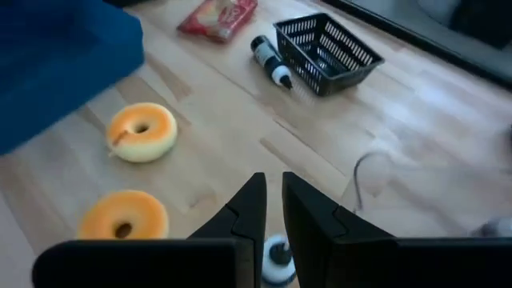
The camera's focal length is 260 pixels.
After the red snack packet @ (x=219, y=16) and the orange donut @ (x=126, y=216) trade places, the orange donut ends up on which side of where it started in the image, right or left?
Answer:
right
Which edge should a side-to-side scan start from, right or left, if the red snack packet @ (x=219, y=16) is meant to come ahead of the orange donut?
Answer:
right
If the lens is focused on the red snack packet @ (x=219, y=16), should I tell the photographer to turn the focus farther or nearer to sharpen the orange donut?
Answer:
nearer
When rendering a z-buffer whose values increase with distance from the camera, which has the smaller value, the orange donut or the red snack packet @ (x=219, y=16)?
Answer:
the orange donut
